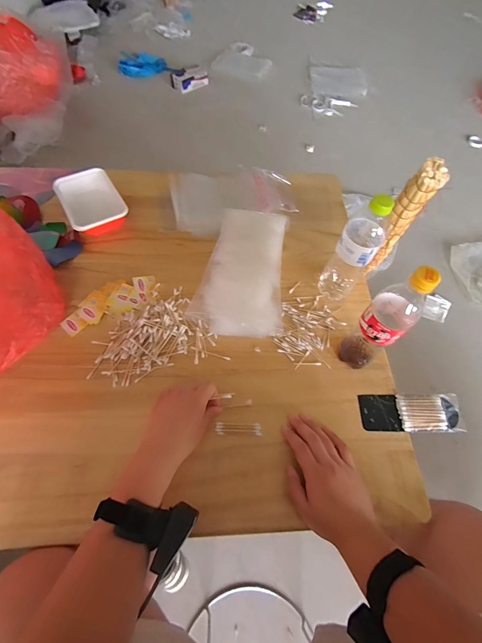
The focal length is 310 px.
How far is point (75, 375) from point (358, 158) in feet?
5.394

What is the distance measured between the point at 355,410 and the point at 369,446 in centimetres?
5.9

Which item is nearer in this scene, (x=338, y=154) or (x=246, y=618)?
(x=246, y=618)

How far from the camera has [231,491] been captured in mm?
455

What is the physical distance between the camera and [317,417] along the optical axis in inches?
20.31

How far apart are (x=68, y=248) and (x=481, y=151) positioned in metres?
2.025

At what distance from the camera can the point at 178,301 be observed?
59.9 centimetres

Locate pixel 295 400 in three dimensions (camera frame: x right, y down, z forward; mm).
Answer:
(92, 134, 529)

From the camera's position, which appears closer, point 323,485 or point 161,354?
point 323,485

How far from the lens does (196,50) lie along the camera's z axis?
201.7 centimetres

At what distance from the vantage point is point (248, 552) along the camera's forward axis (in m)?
0.838

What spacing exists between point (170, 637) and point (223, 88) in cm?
220.3

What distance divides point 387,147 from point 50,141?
1.731m

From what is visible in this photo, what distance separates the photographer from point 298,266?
0.659 meters

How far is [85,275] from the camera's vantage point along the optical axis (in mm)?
620

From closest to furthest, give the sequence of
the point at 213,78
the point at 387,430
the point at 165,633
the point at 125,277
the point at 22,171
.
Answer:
the point at 165,633
the point at 387,430
the point at 125,277
the point at 22,171
the point at 213,78

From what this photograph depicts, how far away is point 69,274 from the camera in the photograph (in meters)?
0.617

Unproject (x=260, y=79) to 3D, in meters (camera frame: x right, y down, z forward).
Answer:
(0.114, -1.403, 1.816)

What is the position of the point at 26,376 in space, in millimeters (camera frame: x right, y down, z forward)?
(-363, 93, 531)

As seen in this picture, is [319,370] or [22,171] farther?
[22,171]

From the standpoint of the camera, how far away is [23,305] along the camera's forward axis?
0.501 metres

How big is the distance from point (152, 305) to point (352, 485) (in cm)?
44.0

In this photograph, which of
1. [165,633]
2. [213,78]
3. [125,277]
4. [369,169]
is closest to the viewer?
[165,633]
